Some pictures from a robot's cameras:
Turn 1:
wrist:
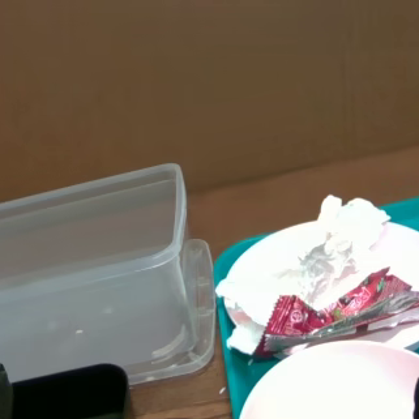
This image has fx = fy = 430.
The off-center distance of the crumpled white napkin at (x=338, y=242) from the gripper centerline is 10 centimeters right.
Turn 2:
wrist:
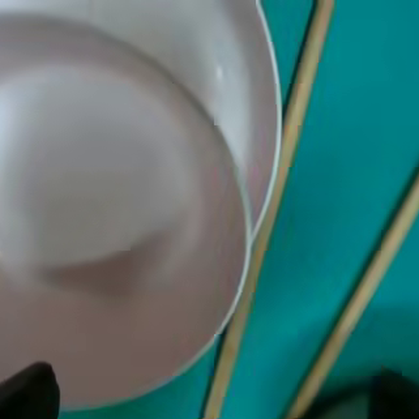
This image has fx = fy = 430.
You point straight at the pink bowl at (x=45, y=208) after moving 7 centimeters left and 1 centimeter up.
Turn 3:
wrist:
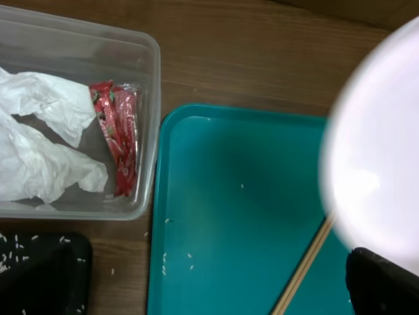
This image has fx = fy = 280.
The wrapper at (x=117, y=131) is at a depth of 34 centimeters.
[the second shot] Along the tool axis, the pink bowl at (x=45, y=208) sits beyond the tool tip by 8 centimeters.
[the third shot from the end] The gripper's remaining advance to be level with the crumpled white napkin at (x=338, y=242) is 24 centimeters.
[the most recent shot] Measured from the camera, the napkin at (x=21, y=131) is 31 centimeters away.
